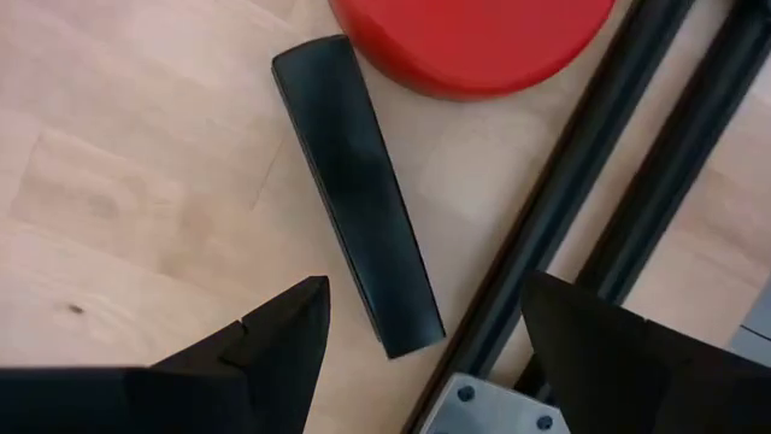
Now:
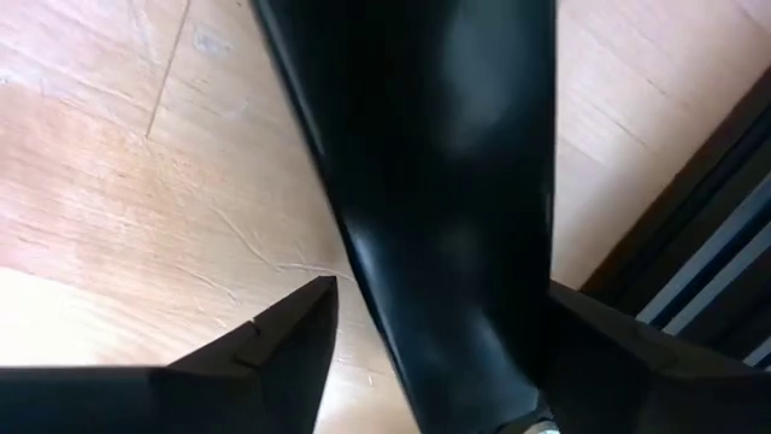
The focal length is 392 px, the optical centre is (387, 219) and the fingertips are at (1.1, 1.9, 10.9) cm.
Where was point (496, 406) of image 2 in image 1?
[423, 341]
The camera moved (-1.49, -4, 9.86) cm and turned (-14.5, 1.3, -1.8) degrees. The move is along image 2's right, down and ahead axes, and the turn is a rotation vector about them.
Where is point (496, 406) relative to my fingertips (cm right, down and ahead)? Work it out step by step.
Match in image 1: (423, 341)
Lens distortion: small
Without the rotation = (423, 341) rotated by (14.5, -1.3, 1.8) degrees = (410, 239)
Disparity in y = 239 − 406 = -167 px
Pixels from centre = 239 − 219 = 20 px
Depth = (focal length × move down − pixels from centre × move ahead) ÷ disparity = (392 × (-4) − 20 × 9.86) ÷ (-167) = (-1568 − 197.2) ÷ (-167) = -1765.2 ÷ (-167) = 10.6 cm
Right of the camera = (x − centre x) × depth ÷ focal length = (496 − 387) × 10.6 ÷ 392 = 2.9 cm
Down from the camera = (y − centre y) × depth ÷ focal length = (406 − 219) × 10.6 ÷ 392 = 5.1 cm
Offset = (right, down, depth) − fingertips = (2.9, 5.1, 10.6) − (1.1, 1.9, 10.9) = (1.8, 3.2, -0.3) cm
Would the fingertips close on that exact spot? no
